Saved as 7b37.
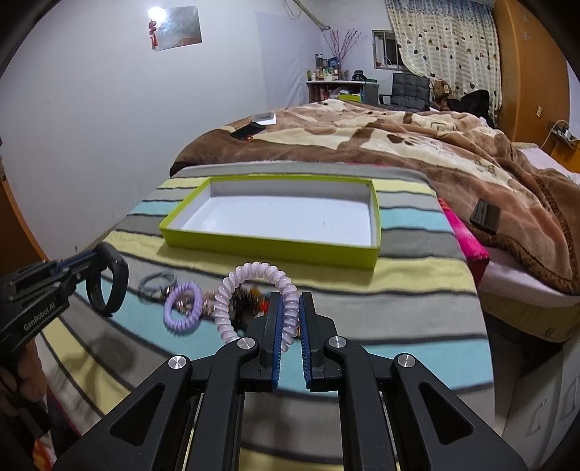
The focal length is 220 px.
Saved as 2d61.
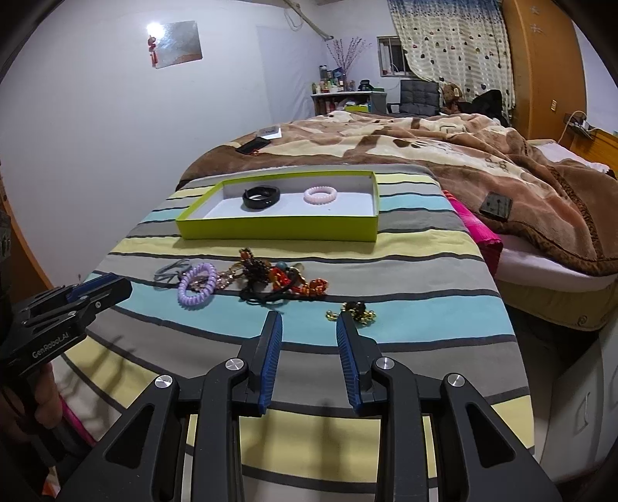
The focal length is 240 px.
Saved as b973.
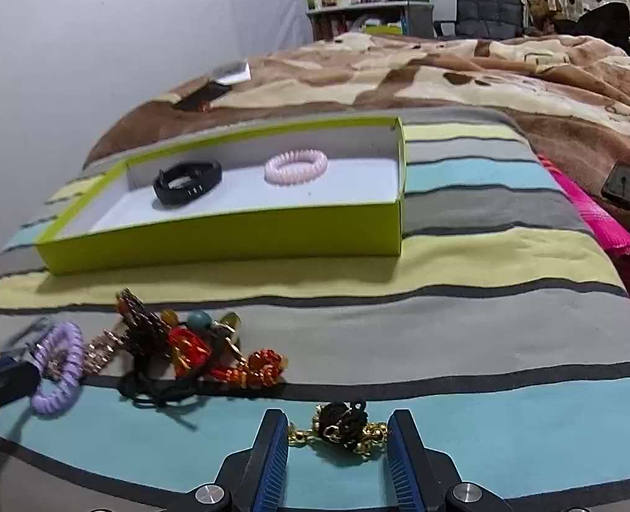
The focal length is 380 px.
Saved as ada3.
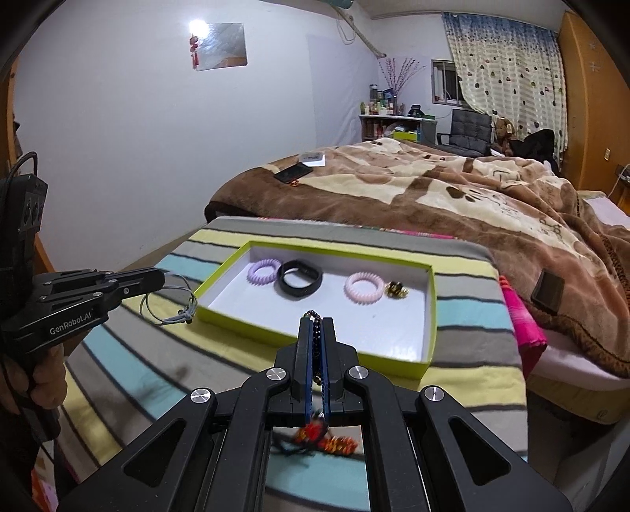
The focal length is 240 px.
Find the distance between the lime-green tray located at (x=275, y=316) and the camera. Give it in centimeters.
It's roughly 28.4cm from the lens.

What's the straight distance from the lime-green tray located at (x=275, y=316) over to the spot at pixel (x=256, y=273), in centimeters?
I'd say 9.7cm.

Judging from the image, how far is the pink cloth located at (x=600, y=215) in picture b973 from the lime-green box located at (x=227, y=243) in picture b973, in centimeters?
Estimated: 37.9cm.

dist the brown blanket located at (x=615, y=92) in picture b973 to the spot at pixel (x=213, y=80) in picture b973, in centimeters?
I'd say 106.9cm.

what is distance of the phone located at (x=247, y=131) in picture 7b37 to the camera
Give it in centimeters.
Depth: 88.8cm.

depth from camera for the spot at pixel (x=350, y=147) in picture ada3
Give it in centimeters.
120.4cm from the camera.

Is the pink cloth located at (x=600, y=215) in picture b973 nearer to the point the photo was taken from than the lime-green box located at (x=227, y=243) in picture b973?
no

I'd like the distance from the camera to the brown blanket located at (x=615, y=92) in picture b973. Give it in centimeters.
67.1cm or so.

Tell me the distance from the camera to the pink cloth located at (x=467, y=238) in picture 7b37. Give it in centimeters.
33.7cm.

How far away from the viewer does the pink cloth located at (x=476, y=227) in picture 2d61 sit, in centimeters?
It's 37.9cm away.

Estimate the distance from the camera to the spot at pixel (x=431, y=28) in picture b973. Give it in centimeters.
About 213.8cm from the camera.

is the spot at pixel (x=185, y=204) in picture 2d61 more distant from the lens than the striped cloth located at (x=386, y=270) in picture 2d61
yes

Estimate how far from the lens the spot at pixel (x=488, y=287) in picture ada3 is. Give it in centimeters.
Roughly 28.0cm.

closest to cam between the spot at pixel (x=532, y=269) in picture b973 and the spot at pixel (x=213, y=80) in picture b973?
That's the spot at pixel (x=532, y=269) in picture b973.

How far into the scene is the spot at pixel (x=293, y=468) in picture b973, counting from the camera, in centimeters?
Close to 11.7cm.

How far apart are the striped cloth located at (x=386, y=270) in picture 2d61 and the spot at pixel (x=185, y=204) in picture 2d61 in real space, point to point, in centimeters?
Around 41.7cm, point to point.

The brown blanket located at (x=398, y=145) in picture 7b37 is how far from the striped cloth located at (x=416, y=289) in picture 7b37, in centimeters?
Looks like 68.0cm.

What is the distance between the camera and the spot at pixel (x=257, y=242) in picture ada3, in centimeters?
I'd say 37.8cm.

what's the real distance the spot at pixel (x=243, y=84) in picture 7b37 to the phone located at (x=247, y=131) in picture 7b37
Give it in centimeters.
My estimate is 115.8cm.

